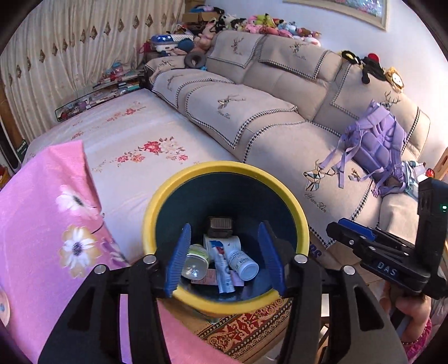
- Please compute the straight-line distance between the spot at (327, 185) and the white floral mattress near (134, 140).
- 1.20 metres
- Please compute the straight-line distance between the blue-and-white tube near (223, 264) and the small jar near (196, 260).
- 0.10 metres
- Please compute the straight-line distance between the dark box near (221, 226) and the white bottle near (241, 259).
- 0.09 metres
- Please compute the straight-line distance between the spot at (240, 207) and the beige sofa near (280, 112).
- 0.82 metres
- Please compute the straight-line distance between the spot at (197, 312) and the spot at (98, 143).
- 1.30 metres
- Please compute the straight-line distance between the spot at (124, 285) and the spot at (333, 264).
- 0.96 metres
